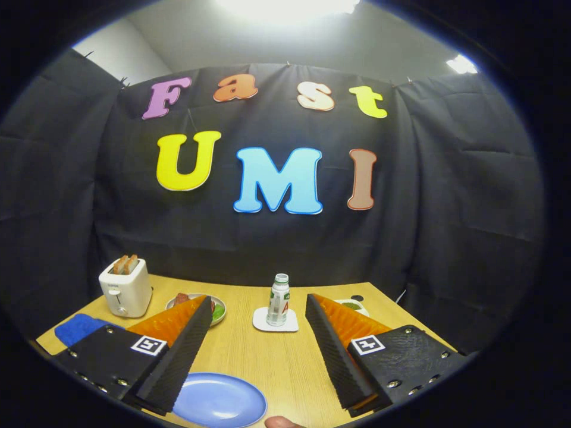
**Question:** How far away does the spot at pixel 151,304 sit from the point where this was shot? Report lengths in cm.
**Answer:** The camera is 49.9 centimetres from the spot at pixel 151,304.

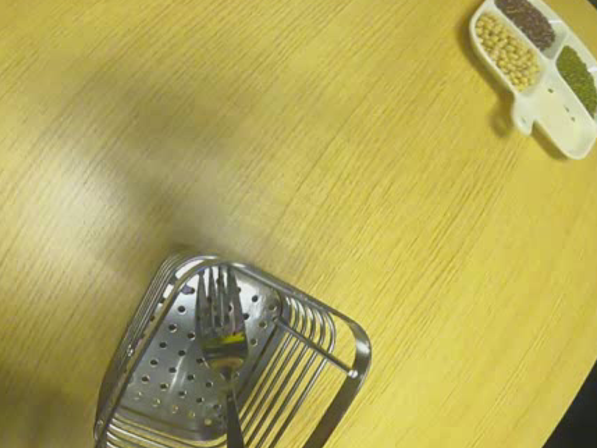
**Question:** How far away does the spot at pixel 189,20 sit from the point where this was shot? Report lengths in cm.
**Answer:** The camera is 24.2 centimetres from the spot at pixel 189,20.

